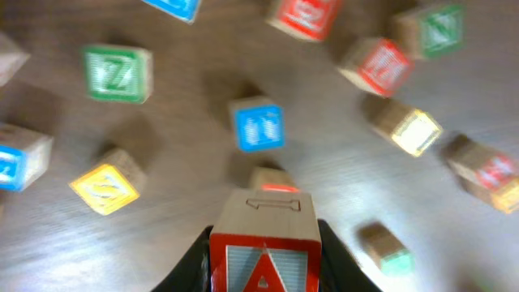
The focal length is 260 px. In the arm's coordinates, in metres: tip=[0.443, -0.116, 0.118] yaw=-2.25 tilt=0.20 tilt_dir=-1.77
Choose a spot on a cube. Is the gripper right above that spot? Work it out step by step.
Cube: at (265, 236)
Spot straight below the gripper: (231, 133)
Offset right in the image ≈ -0.001 m
Offset up in the image ≈ 0.017 m, after correcting for the viewing angle (in raw pixels, the point is below the landing spot)
Image right, in the arm's axes = (cos(yaw), sin(yaw)) = (cos(-2.25), sin(-2.25)) = (-0.628, -0.778)
Image up, in the arm's axes = (-sin(yaw), cos(yaw)) = (0.778, -0.628)
Move = offset right × image right + offset up × image up = -0.001 × (-0.628, -0.778) + 0.017 × (0.778, -0.628) = (0.014, -0.010) m
New position = tip + move = (0.443, -0.116) + (0.014, -0.010) = (0.457, -0.126) m
Length of the move = √(0.014² + (-0.010)²) = 0.017 m
Lined up (within 0.02 m)? 0.017 < 0.02, so yes
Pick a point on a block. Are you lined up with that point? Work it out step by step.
Block: at (109, 186)
Spot straight below the gripper: (231, 133)
Offset right in the image ≈ -0.087 m
Offset up in the image ≈ -0.025 m
Image right, in the arm's axes = (cos(yaw), sin(yaw)) = (cos(-2.25), sin(-2.25)) = (-0.628, -0.778)
Image up, in the arm's axes = (-sin(yaw), cos(yaw)) = (0.778, -0.628)
Move = offset right × image right + offset up × image up = -0.087 × (-0.628, -0.778) + (-0.025) × (0.778, -0.628) = (0.035, 0.083) m
New position = tip + move = (0.443, -0.116) + (0.035, 0.083) = (0.478, -0.033) m
Length of the move = √(0.035² + 0.083²) = 0.090 m
Lined up (within 0.02 m)? 0.090 ≥ 0.02, so no
